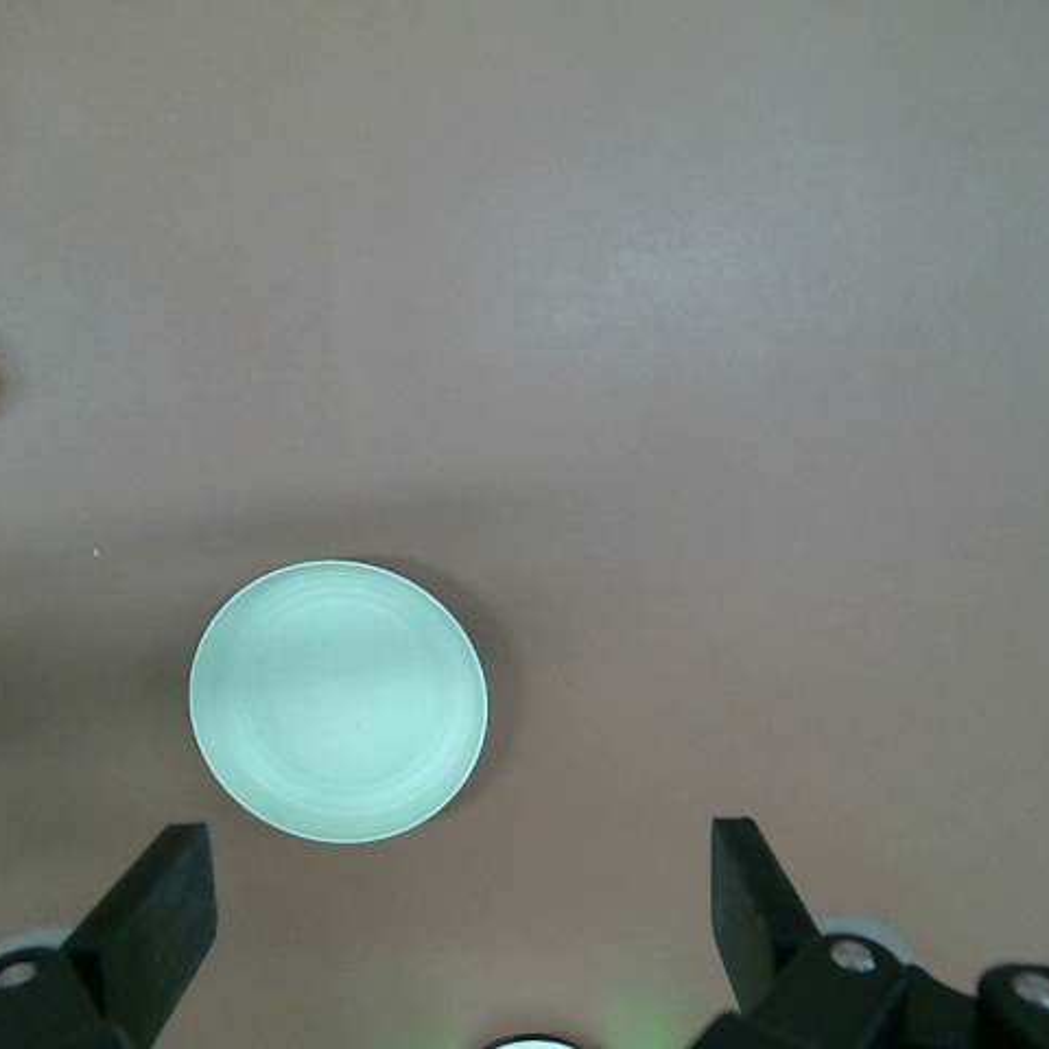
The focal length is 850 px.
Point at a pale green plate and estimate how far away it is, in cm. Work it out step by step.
Location: (335, 689)
Edges: (191, 702), (486, 702)
Size in the image = 486 - 191 = 295 px
Actual size ≈ 22.3 cm
Distance = focal length × actual size / size in the image = 850 × 22.3 / 295 = 64.3 cm
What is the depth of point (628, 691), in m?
0.651
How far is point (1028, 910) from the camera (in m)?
0.681
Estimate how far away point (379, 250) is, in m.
0.595
